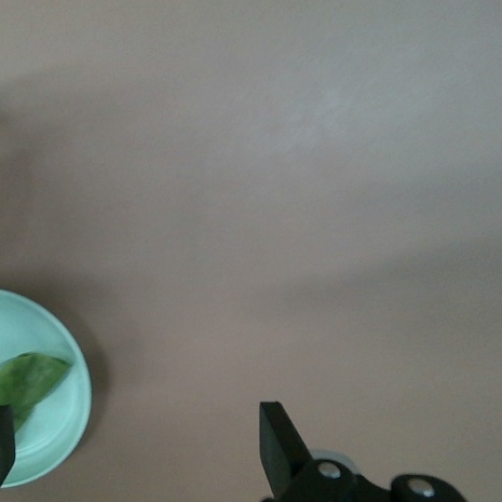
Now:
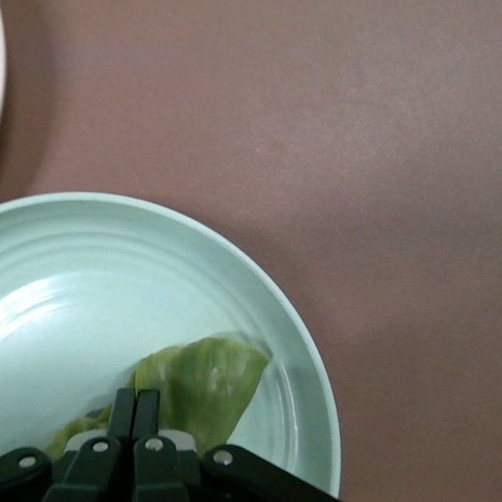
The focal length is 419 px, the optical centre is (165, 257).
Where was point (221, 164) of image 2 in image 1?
[69, 271]
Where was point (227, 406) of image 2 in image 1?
[49, 378]
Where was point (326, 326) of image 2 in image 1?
[106, 349]
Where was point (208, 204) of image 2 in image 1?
[61, 288]
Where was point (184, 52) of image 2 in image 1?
[59, 216]
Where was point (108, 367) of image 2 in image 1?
[6, 353]
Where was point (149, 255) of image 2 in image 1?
[27, 311]
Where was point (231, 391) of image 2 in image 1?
[51, 373]
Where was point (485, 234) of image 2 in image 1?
[182, 321]
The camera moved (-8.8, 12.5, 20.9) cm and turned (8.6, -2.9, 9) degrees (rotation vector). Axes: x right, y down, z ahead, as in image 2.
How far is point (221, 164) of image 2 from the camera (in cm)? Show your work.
Same point in image 1: (69, 271)
Lens distortion: small
Without the rotation = (69, 271) rotated by (-8.6, 2.9, -9) degrees = (98, 347)
Disparity in y = 347 - 164 = 183 px
Pixels from centre = 347 - 257 = 90 px
Depth = (focal length * move down - pixels from centre * move ahead) / disparity = (419 * 12.5 - 90 * 20.9) / 183 = (5237.5 - 1881) / 183 = 3356.5 / 183 = 18.3 cm
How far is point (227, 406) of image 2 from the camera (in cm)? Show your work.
Same point in image 1: (49, 378)
Lens distortion: small
Without the rotation = (49, 378) rotated by (-8.6, 2.9, -9) degrees = (92, 464)
Disparity in x = 92 - 227 = -135 px
Pixels from centre = 92 - 165 = -73 px
Depth = (focal length * move right - pixels from centre * move ahead) / disparity = (419 * (-8.8) - (-73) * 20.9) / (-135) = (-3687.2 - (-1525.7)) / (-135) = -2161.5 / (-135) = 16.0 cm
